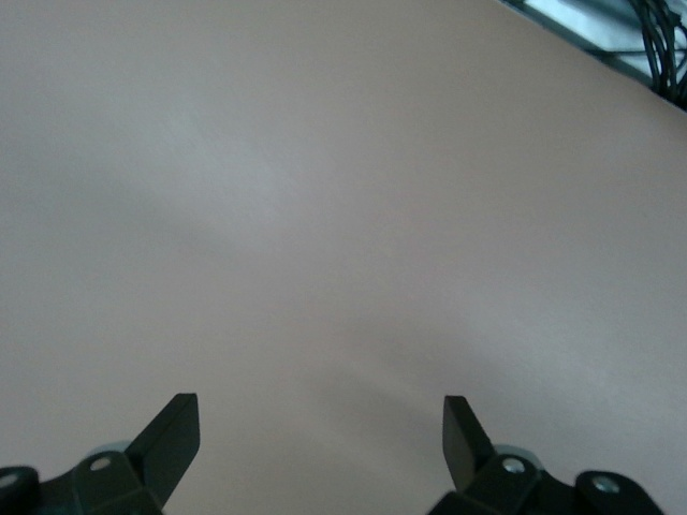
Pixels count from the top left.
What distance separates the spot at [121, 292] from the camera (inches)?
16.1 in from the camera.
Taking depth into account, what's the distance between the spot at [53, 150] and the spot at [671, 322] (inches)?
About 25.0 in.
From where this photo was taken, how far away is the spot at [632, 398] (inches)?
Maybe 16.1 in.
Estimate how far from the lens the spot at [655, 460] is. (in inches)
I'd say 16.1 in.
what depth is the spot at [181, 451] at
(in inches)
Somewhere near 5.4 in.
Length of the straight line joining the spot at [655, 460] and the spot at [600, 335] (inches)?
About 5.3 in.
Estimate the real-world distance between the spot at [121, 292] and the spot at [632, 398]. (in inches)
Roughly 20.3 in.
